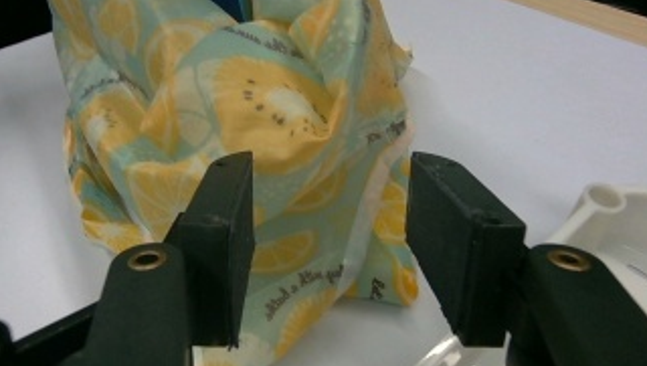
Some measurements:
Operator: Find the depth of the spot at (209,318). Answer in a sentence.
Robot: In this image, the depth of the spot at (209,318) is roughly 2.9 in.
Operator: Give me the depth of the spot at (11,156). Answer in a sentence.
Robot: The z-distance from the camera to the spot at (11,156) is 11.3 in.
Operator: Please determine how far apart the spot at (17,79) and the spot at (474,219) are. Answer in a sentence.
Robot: A straight line from the spot at (17,79) to the spot at (474,219) would be 16.0 in long.
